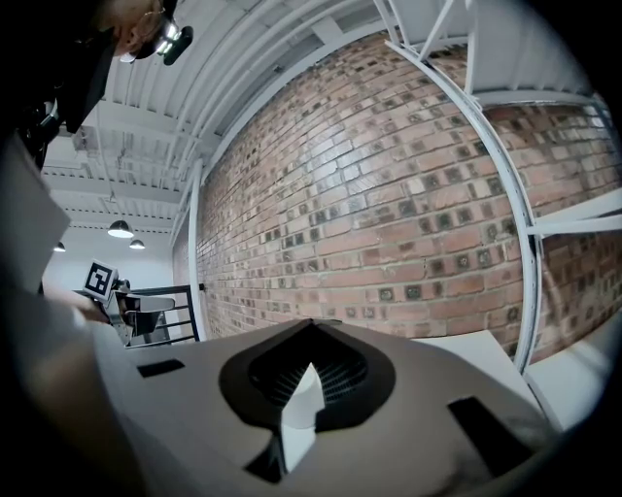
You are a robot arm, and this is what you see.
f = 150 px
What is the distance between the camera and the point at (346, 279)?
It's 494 mm away.
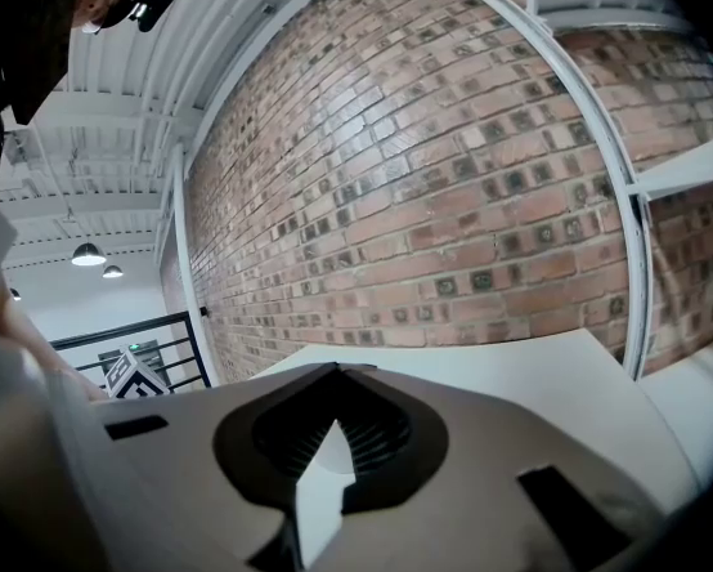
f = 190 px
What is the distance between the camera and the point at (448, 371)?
It's 364 mm away.
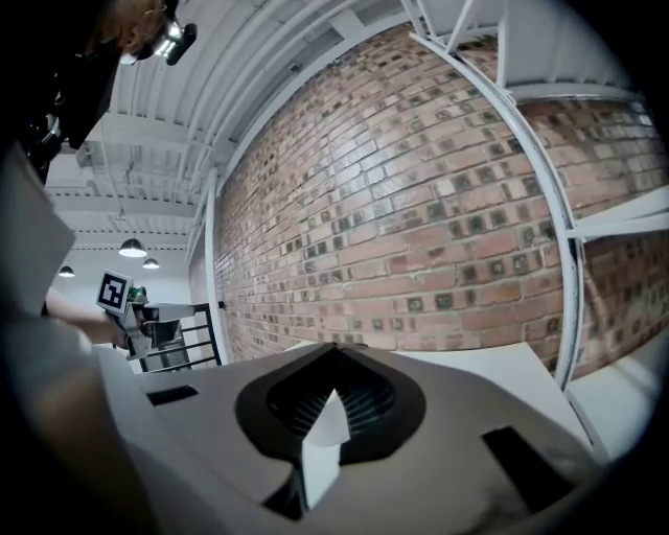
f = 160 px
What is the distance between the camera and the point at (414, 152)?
It's 400 mm away.
